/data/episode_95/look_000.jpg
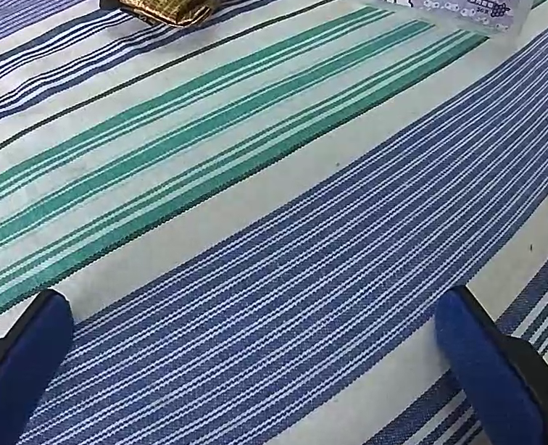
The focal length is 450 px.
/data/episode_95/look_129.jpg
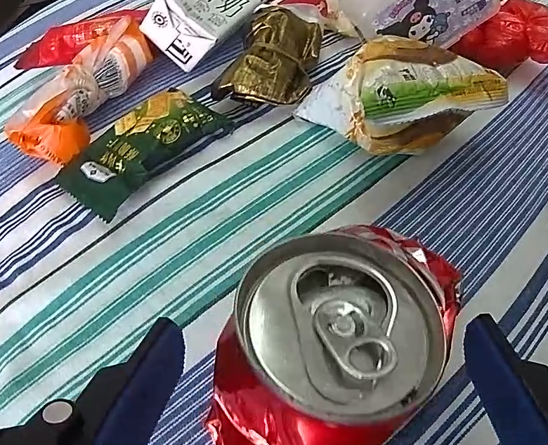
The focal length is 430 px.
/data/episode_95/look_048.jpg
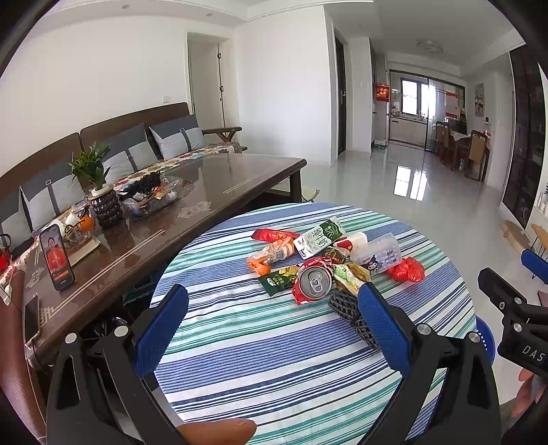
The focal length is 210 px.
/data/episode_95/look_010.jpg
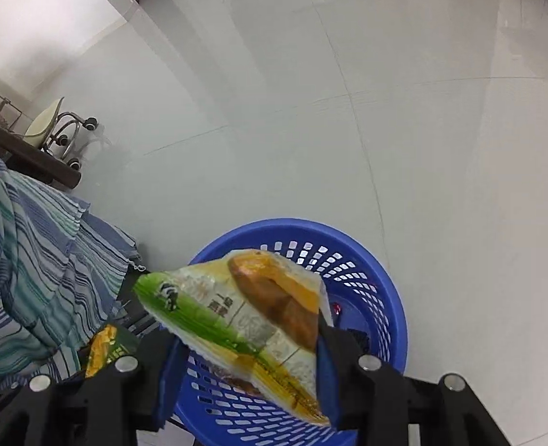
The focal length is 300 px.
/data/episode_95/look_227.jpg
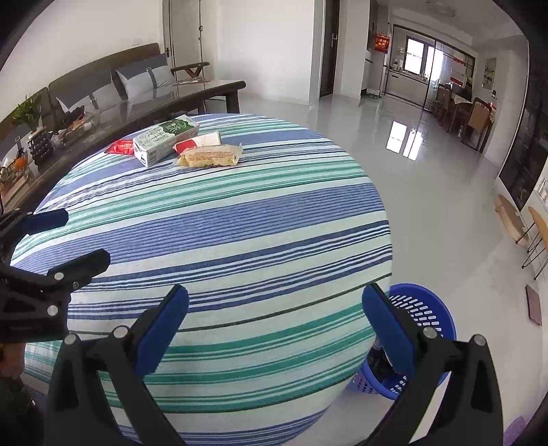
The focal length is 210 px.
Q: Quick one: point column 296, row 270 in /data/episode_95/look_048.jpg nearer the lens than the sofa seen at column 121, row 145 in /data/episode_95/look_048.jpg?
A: yes
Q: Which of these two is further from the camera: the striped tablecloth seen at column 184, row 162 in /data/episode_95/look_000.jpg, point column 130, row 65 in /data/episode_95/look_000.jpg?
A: That's point column 130, row 65 in /data/episode_95/look_000.jpg.
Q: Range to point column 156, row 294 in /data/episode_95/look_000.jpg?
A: The depth is 11.7 cm.
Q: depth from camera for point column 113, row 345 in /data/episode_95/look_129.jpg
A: Looks like 15.5 cm.
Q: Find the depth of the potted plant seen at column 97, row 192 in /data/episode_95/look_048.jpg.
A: I'd estimate 49.7 cm.
